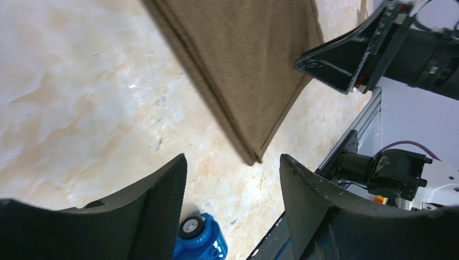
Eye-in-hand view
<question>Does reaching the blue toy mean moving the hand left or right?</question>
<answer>left</answer>
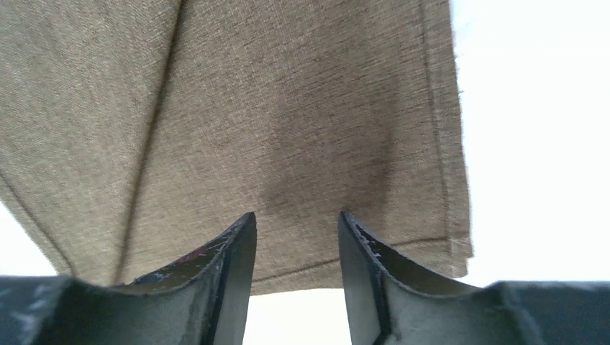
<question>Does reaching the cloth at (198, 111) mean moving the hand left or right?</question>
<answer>left</answer>
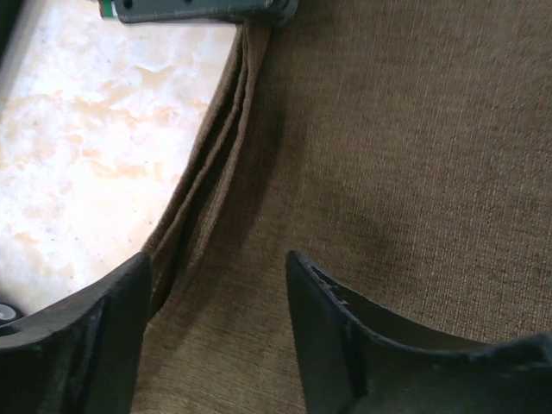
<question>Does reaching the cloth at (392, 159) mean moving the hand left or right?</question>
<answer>right</answer>
